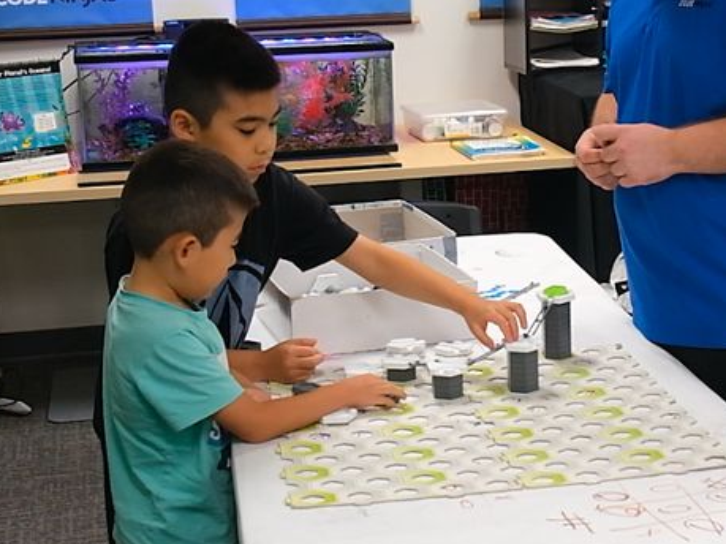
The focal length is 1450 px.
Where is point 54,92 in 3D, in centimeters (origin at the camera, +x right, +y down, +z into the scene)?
(-92, -55, 457)

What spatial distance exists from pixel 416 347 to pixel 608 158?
481 millimetres

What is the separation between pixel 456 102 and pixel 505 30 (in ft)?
1.01

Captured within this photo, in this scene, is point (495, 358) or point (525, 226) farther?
point (525, 226)

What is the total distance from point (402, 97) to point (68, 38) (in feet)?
3.69

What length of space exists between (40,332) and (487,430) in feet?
11.3

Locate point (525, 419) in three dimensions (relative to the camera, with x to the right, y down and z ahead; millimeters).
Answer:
(224, 204, 1996)

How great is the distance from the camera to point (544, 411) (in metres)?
2.02

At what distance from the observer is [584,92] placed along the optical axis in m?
4.47

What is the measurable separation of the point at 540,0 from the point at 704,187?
9.17ft

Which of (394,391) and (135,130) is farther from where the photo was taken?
(135,130)

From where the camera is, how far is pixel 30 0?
4.86m

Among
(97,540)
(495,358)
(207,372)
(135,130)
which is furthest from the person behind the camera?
(135,130)

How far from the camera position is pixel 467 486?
1771 mm

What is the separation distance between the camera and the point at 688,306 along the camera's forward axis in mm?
2219

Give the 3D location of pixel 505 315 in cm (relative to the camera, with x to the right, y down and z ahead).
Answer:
(23, 7, 232)

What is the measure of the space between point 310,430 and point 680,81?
2.50 feet

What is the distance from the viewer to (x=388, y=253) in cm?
241

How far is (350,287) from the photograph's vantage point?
2.53 metres

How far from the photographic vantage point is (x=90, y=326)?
522 cm

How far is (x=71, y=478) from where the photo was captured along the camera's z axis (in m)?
4.14

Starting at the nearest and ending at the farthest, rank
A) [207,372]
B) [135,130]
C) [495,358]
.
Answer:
1. [207,372]
2. [495,358]
3. [135,130]

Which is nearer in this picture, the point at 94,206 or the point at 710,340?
the point at 710,340
